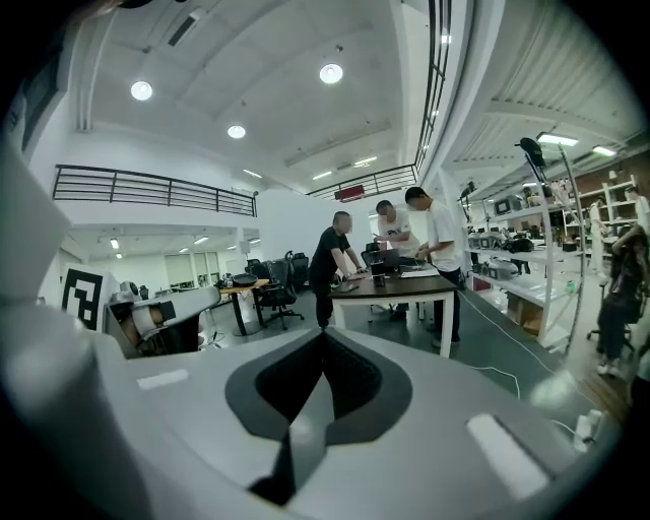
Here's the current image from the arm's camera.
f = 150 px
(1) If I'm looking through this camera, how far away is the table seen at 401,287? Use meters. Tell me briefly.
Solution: 0.90 m.
